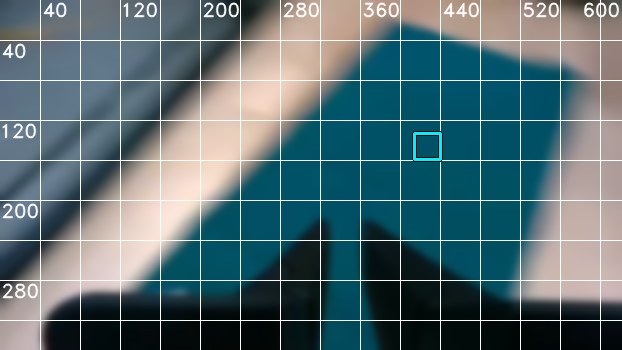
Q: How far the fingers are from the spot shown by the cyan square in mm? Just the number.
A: 222
